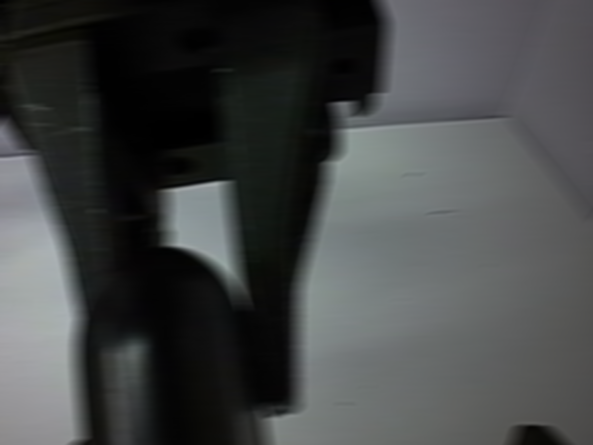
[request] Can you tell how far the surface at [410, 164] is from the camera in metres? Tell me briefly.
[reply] Depth: 0.696 meters.
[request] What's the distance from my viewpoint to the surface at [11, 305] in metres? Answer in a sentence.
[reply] The camera is 0.484 meters from the surface at [11, 305].
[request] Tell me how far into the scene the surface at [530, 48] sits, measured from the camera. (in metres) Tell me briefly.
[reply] About 0.748 meters.
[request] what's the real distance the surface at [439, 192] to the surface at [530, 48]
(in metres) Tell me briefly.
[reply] Somewhere around 0.265 meters.
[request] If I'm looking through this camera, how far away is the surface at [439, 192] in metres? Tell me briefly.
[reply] About 0.664 meters.
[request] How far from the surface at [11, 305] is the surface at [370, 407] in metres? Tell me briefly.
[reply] Approximately 0.314 meters.
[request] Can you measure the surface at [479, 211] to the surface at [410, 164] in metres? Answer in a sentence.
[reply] I get 0.100 meters.
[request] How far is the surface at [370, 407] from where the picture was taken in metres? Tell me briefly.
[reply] Looks like 0.470 meters.
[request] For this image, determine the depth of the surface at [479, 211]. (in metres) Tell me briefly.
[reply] Somewhere near 0.653 meters.
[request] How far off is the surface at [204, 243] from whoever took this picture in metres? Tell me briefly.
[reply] 0.565 meters from the camera.
